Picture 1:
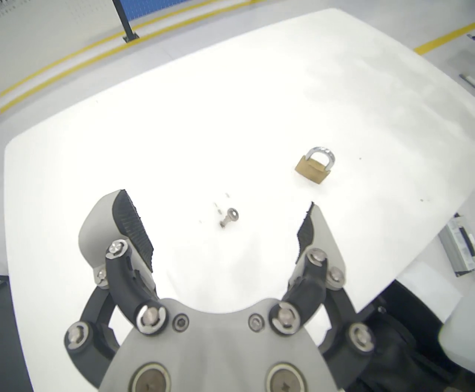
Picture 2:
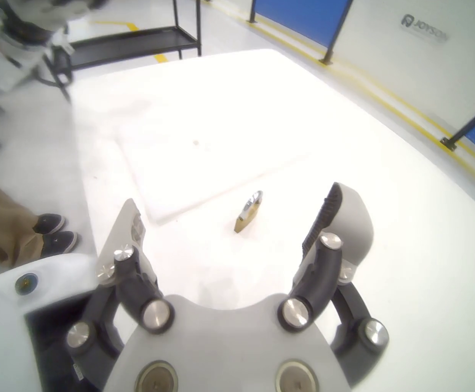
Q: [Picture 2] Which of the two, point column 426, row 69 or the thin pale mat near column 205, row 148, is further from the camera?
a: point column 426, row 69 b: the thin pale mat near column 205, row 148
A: a
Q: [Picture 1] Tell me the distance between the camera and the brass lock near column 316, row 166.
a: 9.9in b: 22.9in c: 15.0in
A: a
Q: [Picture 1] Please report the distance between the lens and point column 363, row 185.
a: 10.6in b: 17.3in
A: a
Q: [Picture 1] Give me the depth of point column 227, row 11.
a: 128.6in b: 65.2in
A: b
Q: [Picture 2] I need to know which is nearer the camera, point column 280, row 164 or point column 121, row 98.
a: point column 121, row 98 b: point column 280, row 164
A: b
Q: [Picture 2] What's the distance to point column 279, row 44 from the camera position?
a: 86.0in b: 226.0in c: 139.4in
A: a
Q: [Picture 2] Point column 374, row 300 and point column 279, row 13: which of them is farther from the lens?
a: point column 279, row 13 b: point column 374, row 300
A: a
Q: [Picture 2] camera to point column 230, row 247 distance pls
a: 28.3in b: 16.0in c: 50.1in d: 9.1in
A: d
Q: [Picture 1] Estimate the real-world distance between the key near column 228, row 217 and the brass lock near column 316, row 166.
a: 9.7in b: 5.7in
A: b
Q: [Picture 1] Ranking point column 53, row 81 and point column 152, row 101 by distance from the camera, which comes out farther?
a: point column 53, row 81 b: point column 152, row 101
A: a
